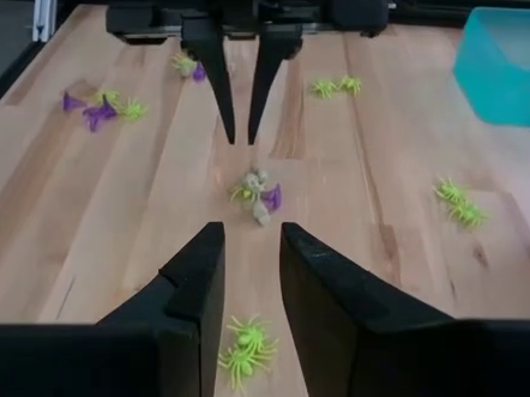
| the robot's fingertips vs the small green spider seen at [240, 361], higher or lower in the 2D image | higher |
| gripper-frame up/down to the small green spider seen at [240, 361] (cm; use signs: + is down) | 13.0 |
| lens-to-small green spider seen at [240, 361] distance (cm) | 23.4 |
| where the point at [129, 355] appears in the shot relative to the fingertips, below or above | below |
